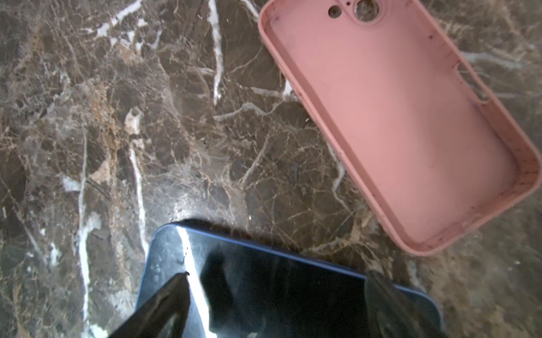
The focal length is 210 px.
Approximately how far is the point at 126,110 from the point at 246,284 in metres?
0.125

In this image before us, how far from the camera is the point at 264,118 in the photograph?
0.400 feet

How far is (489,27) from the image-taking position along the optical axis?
0.106 m

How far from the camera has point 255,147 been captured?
12.1cm

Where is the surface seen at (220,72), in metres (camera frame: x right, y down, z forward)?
(-0.031, -0.056, 0.129)

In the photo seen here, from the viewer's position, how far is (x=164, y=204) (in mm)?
127

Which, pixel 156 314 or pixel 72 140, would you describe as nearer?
pixel 156 314

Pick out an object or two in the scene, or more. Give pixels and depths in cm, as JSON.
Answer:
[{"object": "pink phone case", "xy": [398, 125], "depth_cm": 10.9}, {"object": "blue-edged phone", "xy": [285, 305], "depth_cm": 10.5}, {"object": "marble tabletop", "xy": [108, 141], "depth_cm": 13.7}]

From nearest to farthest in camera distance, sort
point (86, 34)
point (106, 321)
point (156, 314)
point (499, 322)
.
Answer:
point (156, 314) → point (499, 322) → point (106, 321) → point (86, 34)

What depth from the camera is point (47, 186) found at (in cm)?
14.1

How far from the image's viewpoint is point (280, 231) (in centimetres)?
11.5

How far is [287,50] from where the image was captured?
121 mm

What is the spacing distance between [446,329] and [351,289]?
0.049 m

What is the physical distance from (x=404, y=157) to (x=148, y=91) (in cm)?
15.7

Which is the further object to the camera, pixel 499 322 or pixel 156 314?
pixel 499 322

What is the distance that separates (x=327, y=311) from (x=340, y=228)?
1.48 inches

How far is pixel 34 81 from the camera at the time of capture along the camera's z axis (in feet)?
0.493

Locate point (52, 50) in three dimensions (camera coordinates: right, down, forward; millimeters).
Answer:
(-155, -79, 150)
